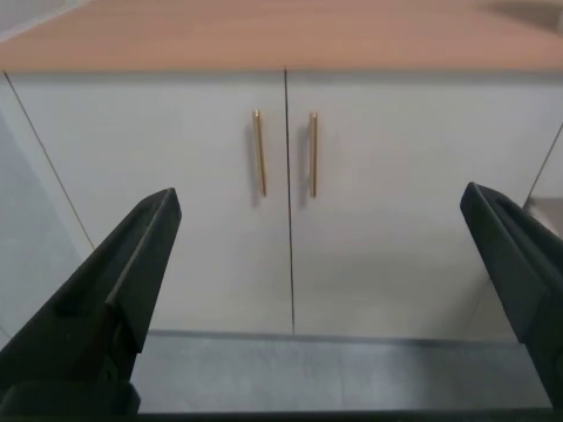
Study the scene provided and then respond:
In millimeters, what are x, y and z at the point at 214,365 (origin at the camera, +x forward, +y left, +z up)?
(978, 172, -396)

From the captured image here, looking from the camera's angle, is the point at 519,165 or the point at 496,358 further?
the point at 496,358

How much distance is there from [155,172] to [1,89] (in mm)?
241

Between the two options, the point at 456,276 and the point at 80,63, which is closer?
the point at 80,63

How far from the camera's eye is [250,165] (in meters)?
0.616

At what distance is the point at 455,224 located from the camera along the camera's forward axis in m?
0.663

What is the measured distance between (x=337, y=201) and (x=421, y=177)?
0.142 meters

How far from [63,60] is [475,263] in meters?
0.760

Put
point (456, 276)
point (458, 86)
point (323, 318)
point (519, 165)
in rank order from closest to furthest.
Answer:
point (458, 86) < point (519, 165) < point (456, 276) < point (323, 318)

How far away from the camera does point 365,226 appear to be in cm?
68.4

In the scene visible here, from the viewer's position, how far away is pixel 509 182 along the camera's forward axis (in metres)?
0.600

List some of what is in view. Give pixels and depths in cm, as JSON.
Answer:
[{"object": "cabinet doors", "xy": [280, 176], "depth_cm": 62.6}]

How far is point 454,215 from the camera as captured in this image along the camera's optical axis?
64.8cm

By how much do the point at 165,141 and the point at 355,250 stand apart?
389 mm

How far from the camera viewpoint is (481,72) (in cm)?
49.0

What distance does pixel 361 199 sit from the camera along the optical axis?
25.38 inches

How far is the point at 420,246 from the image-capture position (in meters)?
0.707

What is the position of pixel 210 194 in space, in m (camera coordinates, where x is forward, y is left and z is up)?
(0.660, 0.121, 0.029)
